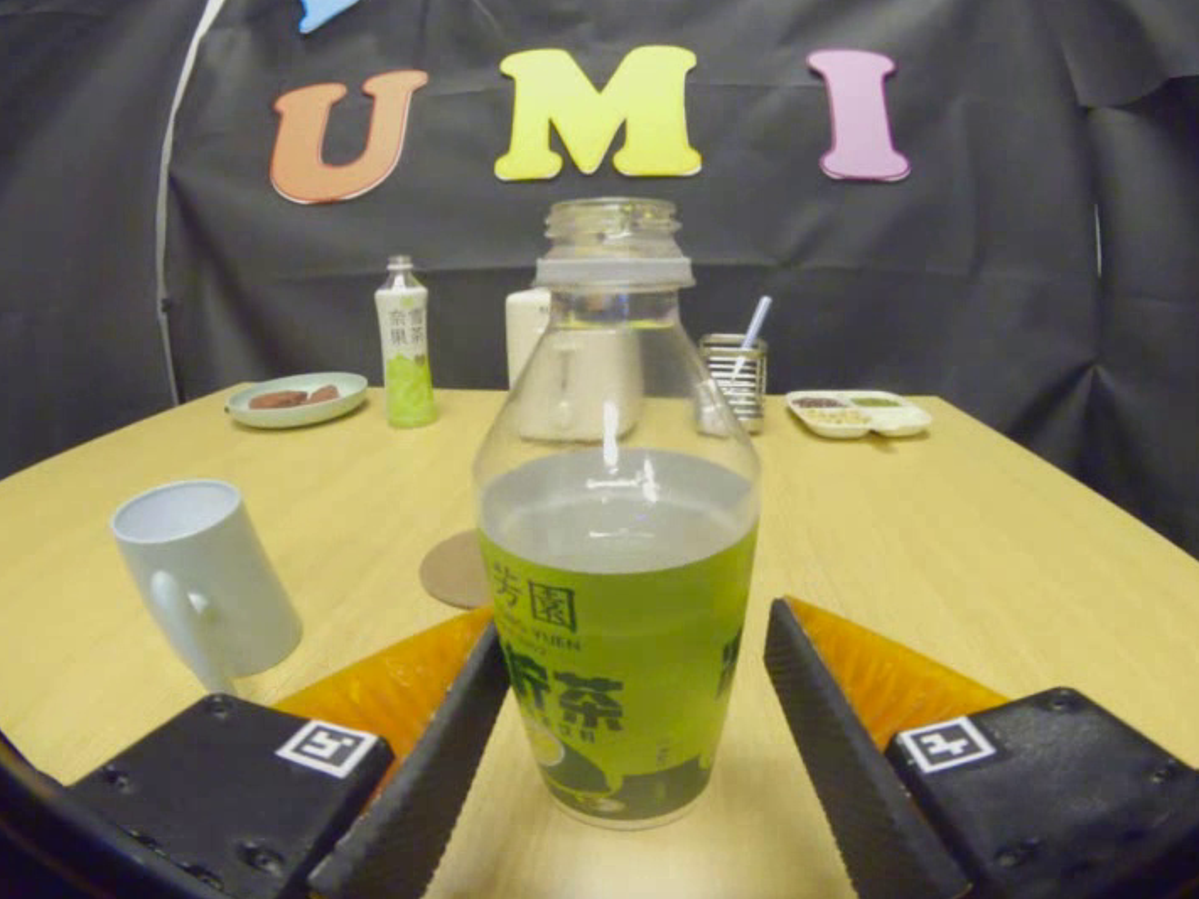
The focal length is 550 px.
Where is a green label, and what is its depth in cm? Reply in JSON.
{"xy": [618, 638], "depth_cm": 8.7}
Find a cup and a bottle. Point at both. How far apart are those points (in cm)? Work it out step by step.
Cup: at (191, 525), depth ≈ 16.2 cm
Bottle: at (618, 457), depth ≈ 9.3 cm
Gap across the image ≈ 19.6 cm
Depth gap = 16.2 - 9.3 = 6.9 cm
Distance = sqrt(gap across the image^2 + depth gap^2) = sqrt(19.6^2 + 6.9^2) = 20.8 cm
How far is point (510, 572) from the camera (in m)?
0.090
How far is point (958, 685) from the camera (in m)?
0.085
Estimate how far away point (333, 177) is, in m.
0.792
